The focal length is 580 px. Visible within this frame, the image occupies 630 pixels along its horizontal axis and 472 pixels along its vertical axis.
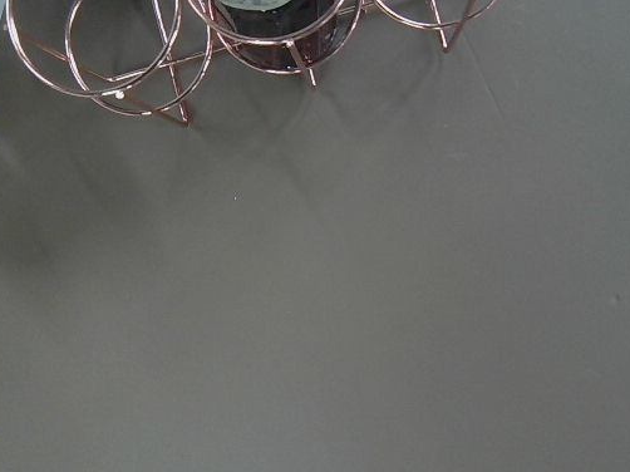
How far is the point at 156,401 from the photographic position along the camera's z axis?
1.353ft

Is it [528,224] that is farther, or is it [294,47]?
[528,224]

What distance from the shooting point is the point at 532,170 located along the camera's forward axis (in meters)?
0.38

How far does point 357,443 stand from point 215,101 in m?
0.25

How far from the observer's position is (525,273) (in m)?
0.39

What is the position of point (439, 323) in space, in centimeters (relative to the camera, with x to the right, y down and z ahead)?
(8.4, 5.9, 39.3)

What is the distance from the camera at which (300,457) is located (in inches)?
15.96

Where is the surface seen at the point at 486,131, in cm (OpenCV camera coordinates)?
(11.4, -7.0, 38.4)

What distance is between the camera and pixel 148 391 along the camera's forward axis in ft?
1.35

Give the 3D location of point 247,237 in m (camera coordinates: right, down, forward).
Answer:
(-0.046, 0.001, 0.401)

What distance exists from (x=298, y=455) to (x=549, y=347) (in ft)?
0.61

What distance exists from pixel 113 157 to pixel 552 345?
1.065ft

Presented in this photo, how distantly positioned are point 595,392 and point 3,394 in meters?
0.41

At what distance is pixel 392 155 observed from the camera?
39.0 cm

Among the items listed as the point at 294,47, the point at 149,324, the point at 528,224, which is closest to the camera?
the point at 294,47

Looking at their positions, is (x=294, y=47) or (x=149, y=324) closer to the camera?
(x=294, y=47)

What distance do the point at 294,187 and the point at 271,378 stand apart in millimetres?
132

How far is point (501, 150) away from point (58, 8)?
31.9 centimetres

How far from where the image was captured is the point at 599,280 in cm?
38.3

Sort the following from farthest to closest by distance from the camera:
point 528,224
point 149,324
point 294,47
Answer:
point 149,324
point 528,224
point 294,47

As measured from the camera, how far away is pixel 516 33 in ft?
1.25

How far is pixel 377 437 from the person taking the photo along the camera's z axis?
1.313 ft

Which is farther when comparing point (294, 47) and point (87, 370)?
point (87, 370)
